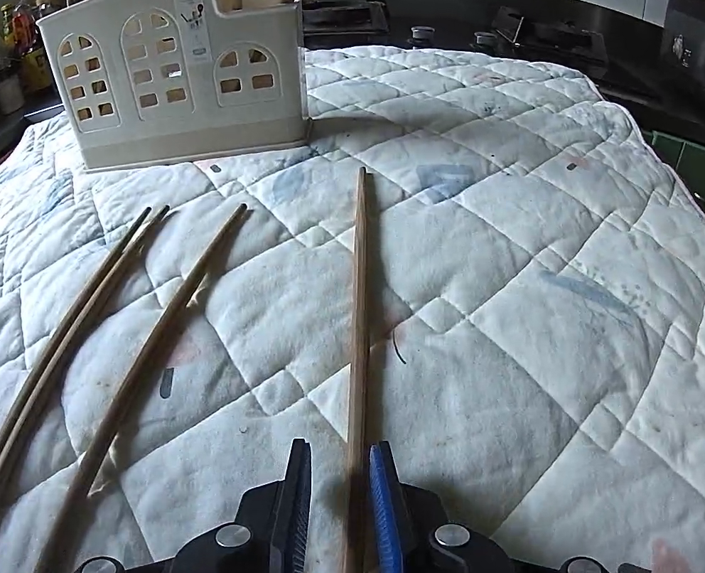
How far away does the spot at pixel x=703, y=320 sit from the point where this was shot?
17.7 centimetres
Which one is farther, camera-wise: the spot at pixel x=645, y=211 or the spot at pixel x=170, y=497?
the spot at pixel x=645, y=211
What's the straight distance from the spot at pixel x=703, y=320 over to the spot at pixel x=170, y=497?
26.0 centimetres
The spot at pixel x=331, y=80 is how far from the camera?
43.5 centimetres
